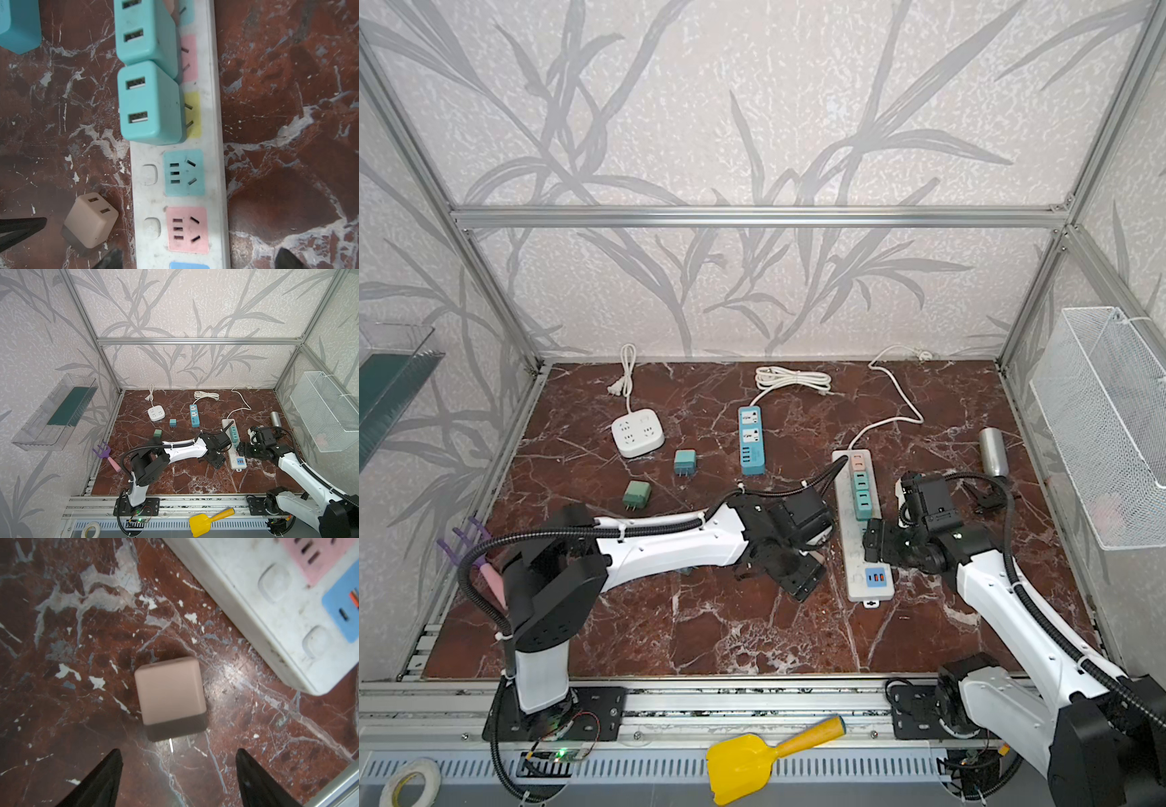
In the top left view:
Operator: How far sideways must you move the gripper to be aligned with the long white power strip located at (x=141, y=204)? Answer in a sentence.
Robot: For the fingers to line up with the long white power strip located at (x=141, y=204), the hand should shift 46mm to the left.
Operator: How far sideways, vertically and forward or back is the teal cube charger located at (x=150, y=104) from the tool tip? Answer in a sentence.
Robot: The displacement from the fingertips to the teal cube charger located at (x=150, y=104) in the end-effector frame is 24mm to the left, 68mm up and 37mm forward.
Operator: If the gripper moves 40mm in the direction it points, is it still short of the long white power strip located at (x=141, y=204), or not? True or false?
Robot: true
